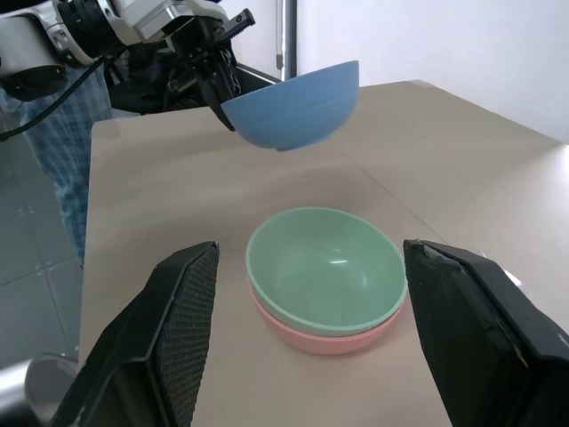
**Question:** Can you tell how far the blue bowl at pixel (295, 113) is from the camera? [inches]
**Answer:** The camera is 11.1 in from the blue bowl at pixel (295, 113).

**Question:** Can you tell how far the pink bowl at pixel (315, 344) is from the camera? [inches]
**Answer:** The camera is 10.4 in from the pink bowl at pixel (315, 344).

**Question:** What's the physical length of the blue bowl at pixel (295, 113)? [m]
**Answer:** Probably 0.110 m.

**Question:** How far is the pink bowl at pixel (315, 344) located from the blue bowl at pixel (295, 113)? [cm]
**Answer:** Looks like 18.2 cm.

